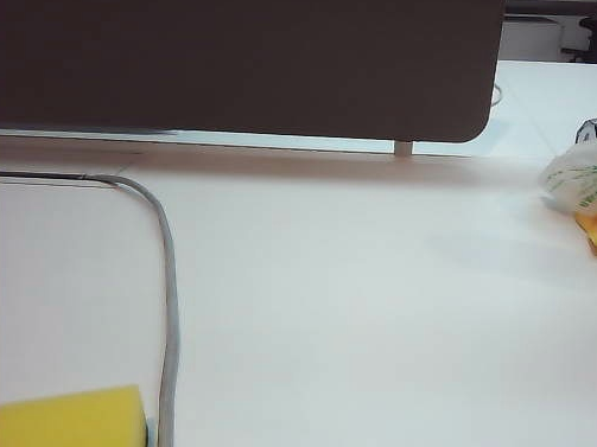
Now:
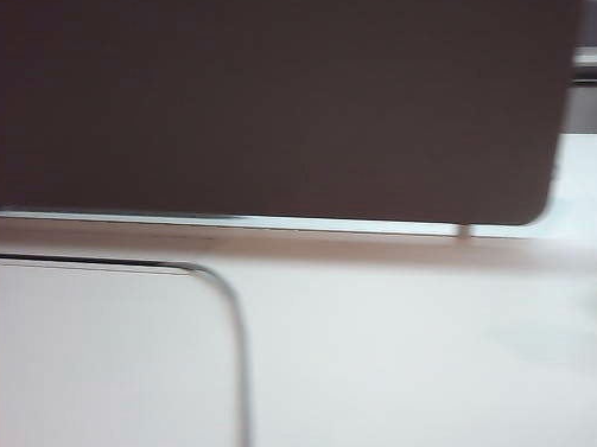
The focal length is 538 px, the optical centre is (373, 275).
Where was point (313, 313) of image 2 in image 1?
[247, 225]
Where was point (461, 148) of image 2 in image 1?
[400, 56]
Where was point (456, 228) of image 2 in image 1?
[397, 145]
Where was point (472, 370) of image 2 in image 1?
[409, 275]
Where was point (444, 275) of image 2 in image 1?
[383, 190]
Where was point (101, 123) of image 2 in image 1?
[5, 21]
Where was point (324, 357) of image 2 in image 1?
[258, 266]
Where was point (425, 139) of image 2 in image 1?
[363, 45]
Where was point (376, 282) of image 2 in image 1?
[314, 196]
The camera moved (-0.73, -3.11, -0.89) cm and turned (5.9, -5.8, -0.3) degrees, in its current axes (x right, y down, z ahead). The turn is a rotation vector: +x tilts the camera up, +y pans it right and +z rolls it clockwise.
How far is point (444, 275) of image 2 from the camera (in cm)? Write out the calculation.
Match in image 1: (383, 190)
Lens distortion: small
Without the rotation = (383, 190) rotated by (-5.9, 5.8, 0.3) degrees = (438, 246)
Parallax in y = 246 - 275 = -29 px
Pixels from centre = 246 - 275 = -29 px
Depth = (focal length * move down - pixels from centre * move ahead) / parallax = (538 * (-3.11) - (-29) * (-0.89)) / (-29) = (-1673.18 - 25.81) / (-29) = -1698.99 / (-29) = 58.6 cm
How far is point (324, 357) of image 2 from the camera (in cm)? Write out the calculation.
Match in image 1: (258, 266)
Lens distortion: small
Without the rotation = (258, 266) rotated by (-5.9, 5.8, 0.3) degrees = (314, 321)
Parallax in y = 321 - 357 = -36 px
Pixels from centre = 321 - 275 = 46 px
Depth = (focal length * move down - pixels from centre * move ahead) / parallax = (538 * (-3.11) - 46 * (-0.89)) / (-36) = (-1673.18 - (-40.94)) / (-36) = -1632.24 / (-36) = 45.3 cm
